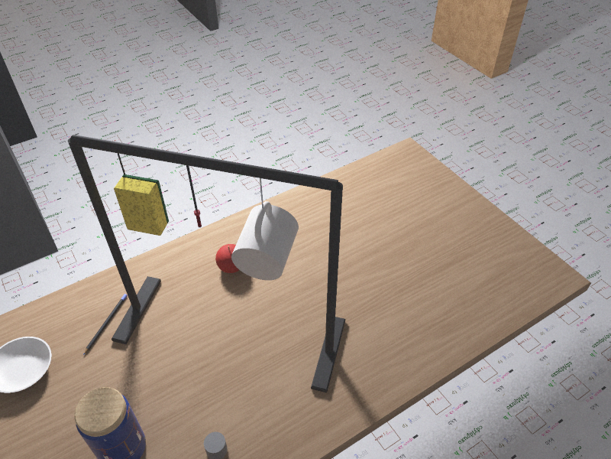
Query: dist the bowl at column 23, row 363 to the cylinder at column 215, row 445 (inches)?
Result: 16.6in
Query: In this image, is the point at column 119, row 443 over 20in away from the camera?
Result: yes
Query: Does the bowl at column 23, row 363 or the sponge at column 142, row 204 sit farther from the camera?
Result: the bowl
